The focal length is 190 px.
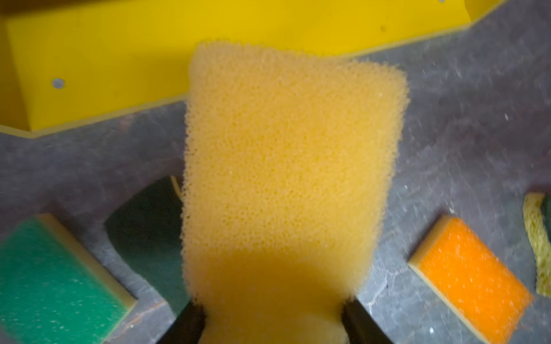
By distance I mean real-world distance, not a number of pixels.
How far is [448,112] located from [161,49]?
1.095 ft

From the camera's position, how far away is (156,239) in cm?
16.8

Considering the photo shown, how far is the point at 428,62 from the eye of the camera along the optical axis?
0.240m

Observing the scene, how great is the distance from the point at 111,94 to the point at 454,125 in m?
0.381

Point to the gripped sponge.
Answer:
(283,178)

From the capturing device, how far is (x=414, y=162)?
227mm

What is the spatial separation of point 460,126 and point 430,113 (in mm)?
42

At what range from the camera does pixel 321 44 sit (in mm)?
214

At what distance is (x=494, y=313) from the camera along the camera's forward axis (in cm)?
19.9

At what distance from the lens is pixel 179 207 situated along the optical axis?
0.571 feet

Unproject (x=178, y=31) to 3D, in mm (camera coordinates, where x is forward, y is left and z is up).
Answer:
(197, 96, 132)

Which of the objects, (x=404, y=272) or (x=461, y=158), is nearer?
(x=404, y=272)

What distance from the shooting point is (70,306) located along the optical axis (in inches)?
6.30

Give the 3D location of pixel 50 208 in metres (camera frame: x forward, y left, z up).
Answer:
(0.182, 0.210, -0.034)

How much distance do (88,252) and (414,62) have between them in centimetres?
40.2

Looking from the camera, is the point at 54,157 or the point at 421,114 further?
the point at 421,114

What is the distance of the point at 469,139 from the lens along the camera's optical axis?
237mm

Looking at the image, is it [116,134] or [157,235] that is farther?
[116,134]
